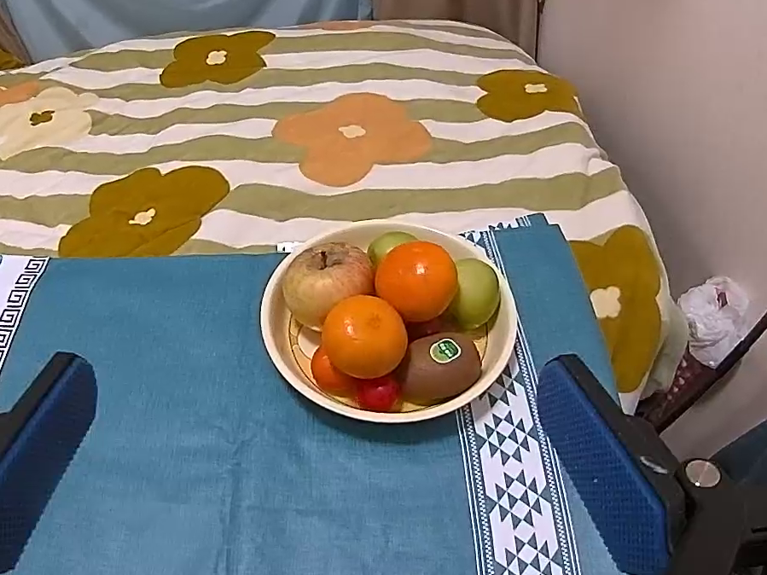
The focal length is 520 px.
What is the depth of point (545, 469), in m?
0.315
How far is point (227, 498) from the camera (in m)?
0.320
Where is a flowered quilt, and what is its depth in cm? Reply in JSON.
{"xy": [228, 142], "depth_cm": 97.7}
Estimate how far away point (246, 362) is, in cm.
40.9
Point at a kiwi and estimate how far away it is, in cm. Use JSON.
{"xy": [441, 365], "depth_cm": 34.7}
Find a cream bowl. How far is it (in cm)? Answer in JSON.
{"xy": [492, 368], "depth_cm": 34.9}
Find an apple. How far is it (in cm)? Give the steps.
Location: (328, 282)
Opposite edges: (288, 308), (365, 251)
Apparent size = √((365 - 288)² + (308 - 251)²) = 96 px
Physical size ≈ 7.2 cm
Distance from the camera = focal length · physical size / apparent size = 520 · 7.2 / 96 = 39.0 cm
